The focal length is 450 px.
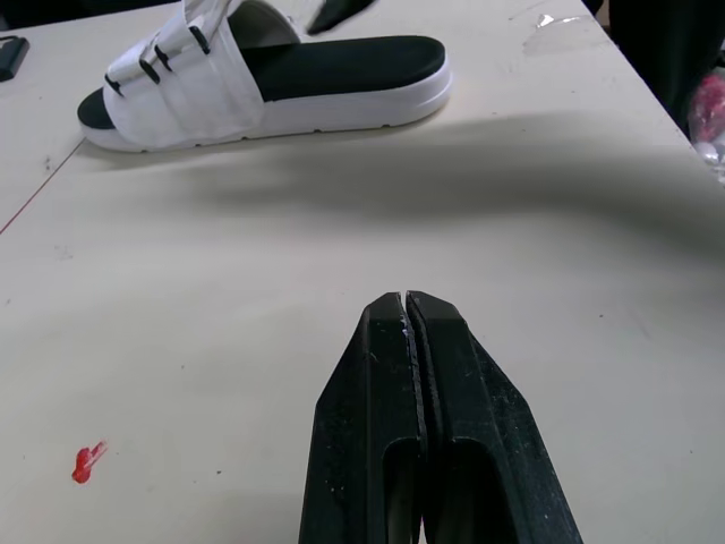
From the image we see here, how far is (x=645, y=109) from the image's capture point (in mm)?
244

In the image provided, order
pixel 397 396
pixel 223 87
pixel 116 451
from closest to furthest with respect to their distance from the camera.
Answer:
1. pixel 397 396
2. pixel 116 451
3. pixel 223 87

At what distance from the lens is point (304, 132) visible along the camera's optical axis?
264 mm

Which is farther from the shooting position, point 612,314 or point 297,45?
point 297,45

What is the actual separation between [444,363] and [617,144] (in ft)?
0.690

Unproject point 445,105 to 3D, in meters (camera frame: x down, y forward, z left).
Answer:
(-0.100, 0.270, -0.048)

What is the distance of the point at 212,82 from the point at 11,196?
0.154 metres

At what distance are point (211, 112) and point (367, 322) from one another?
0.756ft

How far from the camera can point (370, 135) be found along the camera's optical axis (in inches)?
10.16

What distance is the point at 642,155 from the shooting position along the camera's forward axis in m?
0.216

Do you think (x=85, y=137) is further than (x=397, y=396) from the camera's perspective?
Yes

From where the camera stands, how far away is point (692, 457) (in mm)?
121

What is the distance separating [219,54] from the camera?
0.243m

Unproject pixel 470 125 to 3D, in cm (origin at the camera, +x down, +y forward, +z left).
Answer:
(-8.2, 25.3, -5.9)

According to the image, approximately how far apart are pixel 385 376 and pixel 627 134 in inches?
8.95

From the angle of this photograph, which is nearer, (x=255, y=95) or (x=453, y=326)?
(x=453, y=326)

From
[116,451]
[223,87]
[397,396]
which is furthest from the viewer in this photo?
[223,87]

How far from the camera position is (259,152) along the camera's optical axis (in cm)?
25.2

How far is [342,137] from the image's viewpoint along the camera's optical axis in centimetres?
25.7

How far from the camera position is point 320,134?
263 millimetres

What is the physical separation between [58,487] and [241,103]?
0.206m

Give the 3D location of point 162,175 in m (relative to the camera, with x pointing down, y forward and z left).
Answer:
(-0.055, 0.255, 0.117)

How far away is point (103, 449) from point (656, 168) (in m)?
0.258
